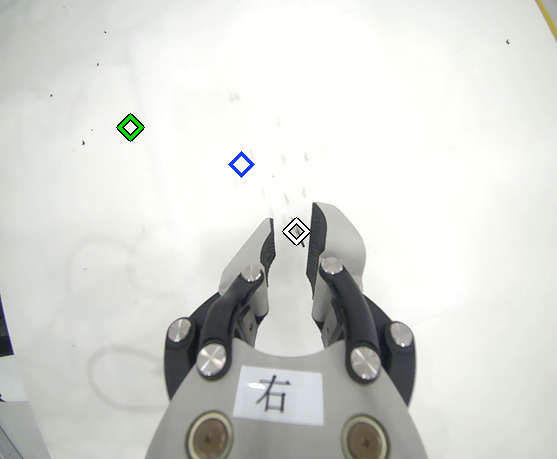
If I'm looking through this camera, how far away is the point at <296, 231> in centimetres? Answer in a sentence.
As far as I can tell, the point at <296, 231> is 15.1 centimeters from the camera.
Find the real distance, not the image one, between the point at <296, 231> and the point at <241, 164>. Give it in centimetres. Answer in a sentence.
The straight-line distance between the point at <296, 231> and the point at <241, 164> is 6.6 centimeters.
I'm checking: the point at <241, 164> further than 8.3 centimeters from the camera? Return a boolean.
True
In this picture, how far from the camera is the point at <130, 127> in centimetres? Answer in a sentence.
The depth of the point at <130, 127> is 16.5 centimeters.
